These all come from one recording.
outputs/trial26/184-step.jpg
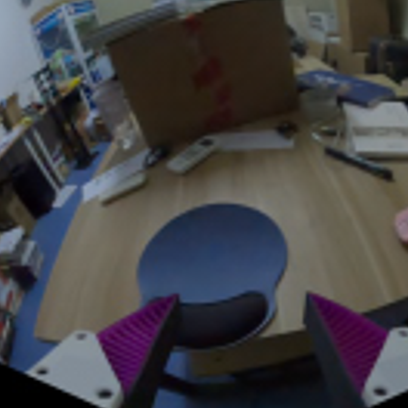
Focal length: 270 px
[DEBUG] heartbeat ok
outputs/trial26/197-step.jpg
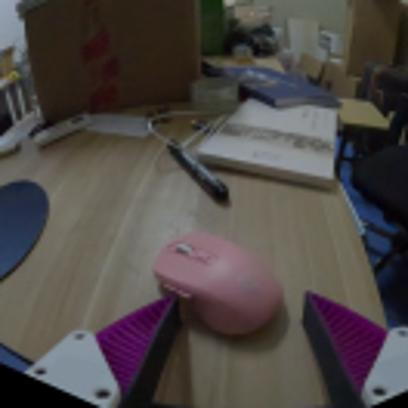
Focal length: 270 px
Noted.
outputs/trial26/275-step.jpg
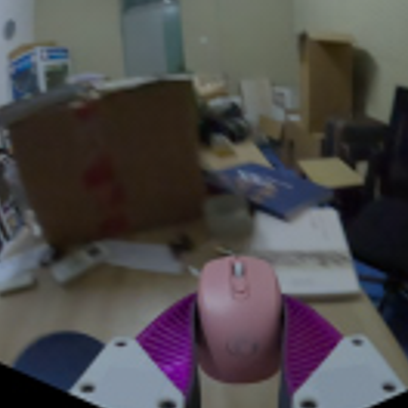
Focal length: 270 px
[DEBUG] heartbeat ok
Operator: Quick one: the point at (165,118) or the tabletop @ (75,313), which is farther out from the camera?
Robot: point at (165,118)
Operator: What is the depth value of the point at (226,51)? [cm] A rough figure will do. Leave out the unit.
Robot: 322
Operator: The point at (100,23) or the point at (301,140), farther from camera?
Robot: point at (100,23)
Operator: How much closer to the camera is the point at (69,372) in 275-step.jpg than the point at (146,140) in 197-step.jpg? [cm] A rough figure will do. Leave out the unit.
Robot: 14
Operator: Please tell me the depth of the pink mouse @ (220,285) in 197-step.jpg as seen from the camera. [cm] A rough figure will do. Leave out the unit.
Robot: 17
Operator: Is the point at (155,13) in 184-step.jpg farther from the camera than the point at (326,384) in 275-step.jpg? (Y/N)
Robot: Y
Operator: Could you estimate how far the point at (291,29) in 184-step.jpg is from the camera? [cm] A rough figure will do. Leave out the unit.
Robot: 116
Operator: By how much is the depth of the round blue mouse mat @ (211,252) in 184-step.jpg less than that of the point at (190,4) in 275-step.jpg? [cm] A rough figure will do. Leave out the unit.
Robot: 251
